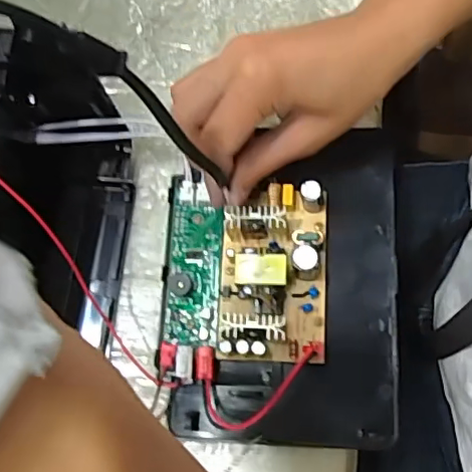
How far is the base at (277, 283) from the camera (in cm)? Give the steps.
Edge pixels: (351, 131), (351, 449)
Physical size ~ 18.1 cm
Size in pixels = 449 - 131 = 318 px
Focal length ~ 560 px
Distance = focal length * physical size / size in pixels = 560 * 18.1 / 318 = 31.9 cm
